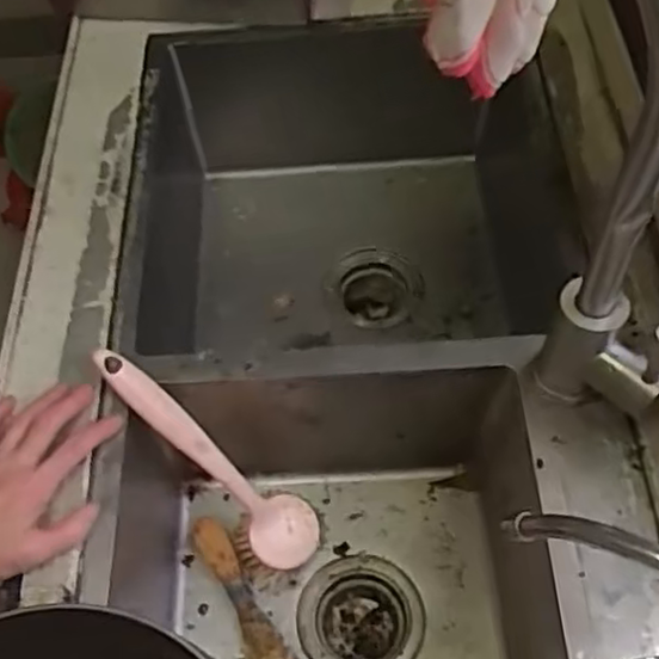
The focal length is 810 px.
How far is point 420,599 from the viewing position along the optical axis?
0.725 m

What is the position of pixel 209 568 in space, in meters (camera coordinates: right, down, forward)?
(-0.109, 0.218, 0.732)

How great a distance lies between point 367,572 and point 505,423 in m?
0.206

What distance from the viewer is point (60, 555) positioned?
56.1cm

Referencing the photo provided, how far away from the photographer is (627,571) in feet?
1.811

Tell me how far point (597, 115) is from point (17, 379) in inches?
23.03

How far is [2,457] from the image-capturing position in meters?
0.580

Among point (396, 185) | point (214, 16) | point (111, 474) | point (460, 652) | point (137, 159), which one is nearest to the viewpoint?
point (111, 474)

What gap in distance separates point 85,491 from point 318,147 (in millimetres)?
694

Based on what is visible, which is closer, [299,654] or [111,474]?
[111,474]

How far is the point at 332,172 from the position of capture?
994 mm

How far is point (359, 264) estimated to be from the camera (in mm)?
940

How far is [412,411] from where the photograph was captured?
0.699 m

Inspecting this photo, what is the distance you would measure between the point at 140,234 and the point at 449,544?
1.296 ft

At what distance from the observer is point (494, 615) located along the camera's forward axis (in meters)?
0.706

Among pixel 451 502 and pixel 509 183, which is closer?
pixel 451 502

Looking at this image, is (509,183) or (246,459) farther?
(509,183)

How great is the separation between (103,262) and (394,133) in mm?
547

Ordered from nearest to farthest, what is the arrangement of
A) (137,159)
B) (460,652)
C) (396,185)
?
(460,652), (137,159), (396,185)

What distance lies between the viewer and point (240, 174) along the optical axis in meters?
1.013

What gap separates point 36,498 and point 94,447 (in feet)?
0.186

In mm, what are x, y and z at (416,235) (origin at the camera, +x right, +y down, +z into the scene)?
(102, -110, 970)

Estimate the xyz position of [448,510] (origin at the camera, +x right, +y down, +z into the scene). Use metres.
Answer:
(0.110, 0.168, 0.756)
